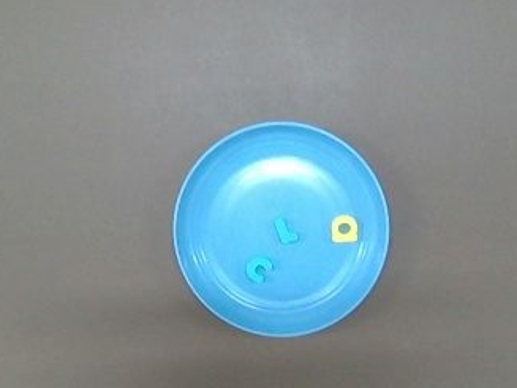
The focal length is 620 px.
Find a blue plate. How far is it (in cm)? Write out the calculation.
Pixel: (280, 217)
Edges: (173, 229), (388, 229)
Size in the image = 388 − 173 = 215 px
Physical size ≈ 19.6 cm
Distance from the camera = focal length × physical size / size in the image = 620 × 19.6 / 215 = 56.5 cm
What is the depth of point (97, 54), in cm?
57.5
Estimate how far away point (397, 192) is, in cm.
57.6
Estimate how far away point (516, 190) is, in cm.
57.2
